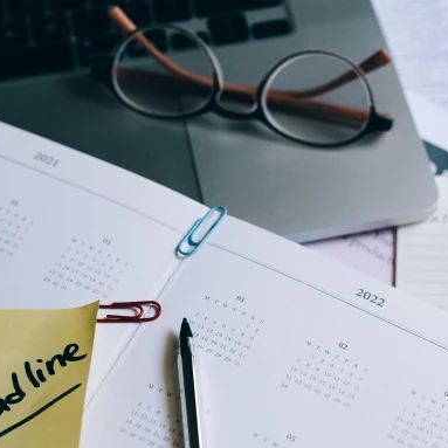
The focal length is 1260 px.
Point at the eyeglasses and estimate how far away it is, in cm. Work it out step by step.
Position in the image: (277, 98)
Endpoints: (97, 68), (392, 119)
Span in the image = sqrt((392 - 97)**2 + (119 - 68)**2) = 299 px
Physical span ~ 13.1 cm
Distance from the camera = focal length * physical span / span in the image = 1260 * 13.1 / 299 = 55.2 cm
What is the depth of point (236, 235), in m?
0.502
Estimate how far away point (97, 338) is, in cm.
48.1
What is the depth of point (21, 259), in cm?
49.7
